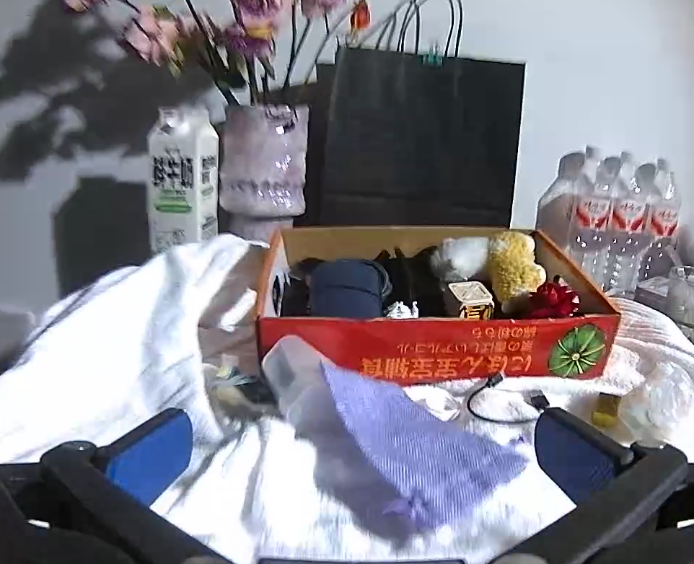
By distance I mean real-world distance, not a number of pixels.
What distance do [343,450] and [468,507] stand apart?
0.288 feet

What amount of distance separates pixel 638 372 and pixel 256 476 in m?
0.37

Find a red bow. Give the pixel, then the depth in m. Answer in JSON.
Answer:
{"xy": [552, 298], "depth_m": 0.500}

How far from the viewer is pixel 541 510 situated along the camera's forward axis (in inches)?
11.69

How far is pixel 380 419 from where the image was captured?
34.9cm

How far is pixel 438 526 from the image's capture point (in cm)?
28.8

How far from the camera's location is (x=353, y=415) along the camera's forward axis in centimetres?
34.1

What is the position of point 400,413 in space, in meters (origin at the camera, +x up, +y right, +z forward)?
(-0.091, 0.036, 0.366)

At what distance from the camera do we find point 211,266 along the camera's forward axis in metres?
0.57

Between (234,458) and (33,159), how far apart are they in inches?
31.23

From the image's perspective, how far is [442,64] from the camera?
25.73 inches

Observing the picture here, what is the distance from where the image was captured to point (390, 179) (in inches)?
27.35

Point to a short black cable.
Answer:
[475,410]

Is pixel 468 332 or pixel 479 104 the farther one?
pixel 479 104

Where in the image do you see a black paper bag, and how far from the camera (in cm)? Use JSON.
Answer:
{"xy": [421, 143], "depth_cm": 68.0}

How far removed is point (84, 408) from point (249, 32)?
0.43m

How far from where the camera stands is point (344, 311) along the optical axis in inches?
18.76

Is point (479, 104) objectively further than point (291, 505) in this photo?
Yes

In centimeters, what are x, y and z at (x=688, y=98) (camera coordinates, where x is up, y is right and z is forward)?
(29.8, 55.0, 70.8)

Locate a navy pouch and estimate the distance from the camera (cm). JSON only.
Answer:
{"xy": [345, 288], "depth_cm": 51.7}

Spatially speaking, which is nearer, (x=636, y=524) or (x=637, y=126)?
(x=636, y=524)

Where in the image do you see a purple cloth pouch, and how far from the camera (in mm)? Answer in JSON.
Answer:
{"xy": [413, 450], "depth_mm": 328}

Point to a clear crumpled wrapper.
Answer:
[664, 396]
